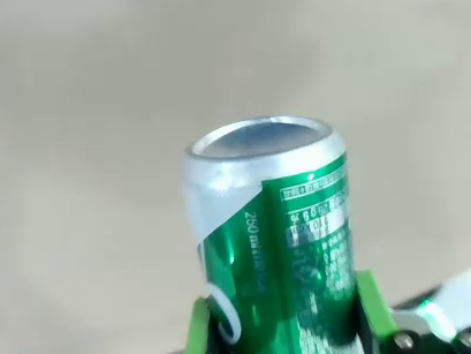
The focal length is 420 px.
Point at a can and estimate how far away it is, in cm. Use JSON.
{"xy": [264, 178], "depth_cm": 10.5}
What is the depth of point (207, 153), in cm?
11.4
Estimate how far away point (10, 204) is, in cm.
32.3
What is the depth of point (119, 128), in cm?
32.7
